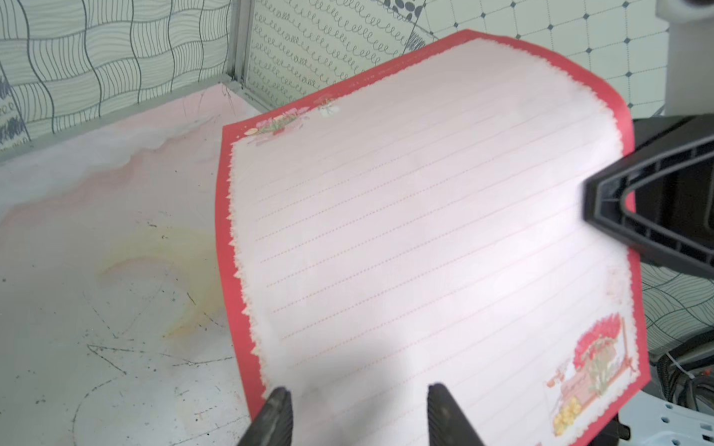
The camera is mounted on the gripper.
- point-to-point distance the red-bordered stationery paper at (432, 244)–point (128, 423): 365 millimeters
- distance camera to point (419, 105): 138 millimeters
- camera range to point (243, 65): 746 millimeters
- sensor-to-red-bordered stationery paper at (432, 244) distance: 122 millimeters
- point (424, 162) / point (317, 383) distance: 82 millimeters
